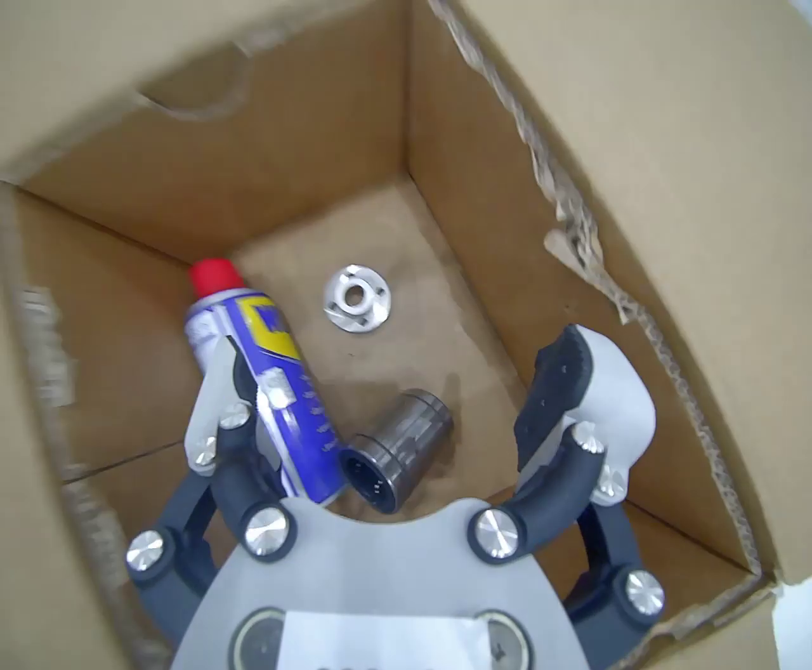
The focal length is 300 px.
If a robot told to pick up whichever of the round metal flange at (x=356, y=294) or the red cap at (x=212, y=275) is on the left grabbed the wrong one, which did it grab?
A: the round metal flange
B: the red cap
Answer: A
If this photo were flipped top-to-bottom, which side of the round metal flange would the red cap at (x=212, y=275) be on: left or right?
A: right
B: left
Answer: B
